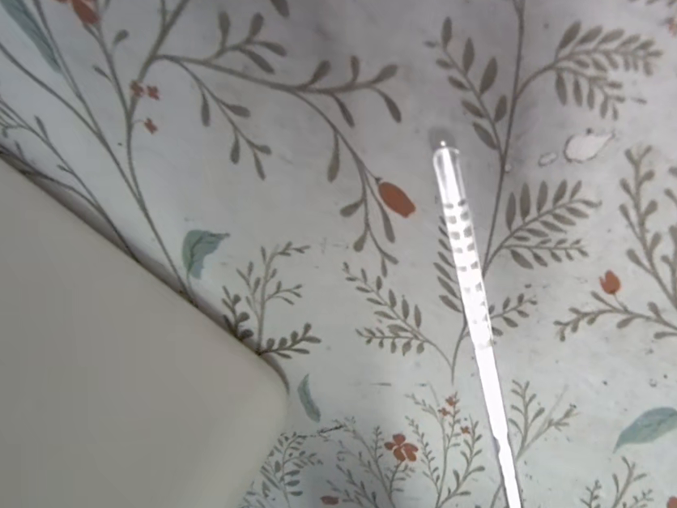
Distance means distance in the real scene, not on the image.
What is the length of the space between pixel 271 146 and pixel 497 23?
2.83 inches

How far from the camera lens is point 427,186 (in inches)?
5.53

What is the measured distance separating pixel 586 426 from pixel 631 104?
3.86 inches

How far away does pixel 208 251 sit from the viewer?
19.7 cm

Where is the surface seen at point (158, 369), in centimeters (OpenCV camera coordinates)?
(-5.1, 3.4, 19.1)

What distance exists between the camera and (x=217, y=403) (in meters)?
0.191

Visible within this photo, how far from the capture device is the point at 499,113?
121 mm

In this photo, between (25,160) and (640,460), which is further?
(25,160)

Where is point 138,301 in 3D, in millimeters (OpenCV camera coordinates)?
(-60, 15, 204)

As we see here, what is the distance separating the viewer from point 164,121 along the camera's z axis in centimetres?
17.5

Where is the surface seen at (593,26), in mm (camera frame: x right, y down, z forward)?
(51, -43, 100)

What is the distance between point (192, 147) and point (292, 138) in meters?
0.034

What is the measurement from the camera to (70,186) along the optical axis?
0.696 feet

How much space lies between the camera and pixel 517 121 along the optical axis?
119mm

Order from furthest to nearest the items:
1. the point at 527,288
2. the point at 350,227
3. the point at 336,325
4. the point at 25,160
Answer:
the point at 25,160, the point at 336,325, the point at 350,227, the point at 527,288

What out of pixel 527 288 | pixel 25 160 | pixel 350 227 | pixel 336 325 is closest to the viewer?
pixel 527 288

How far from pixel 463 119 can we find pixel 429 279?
0.048m

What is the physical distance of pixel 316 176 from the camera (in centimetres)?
15.8

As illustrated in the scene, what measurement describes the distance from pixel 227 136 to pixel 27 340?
0.252ft

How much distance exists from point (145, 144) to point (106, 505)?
93mm

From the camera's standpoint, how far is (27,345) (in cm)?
18.2

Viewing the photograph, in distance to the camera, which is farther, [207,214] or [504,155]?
[207,214]
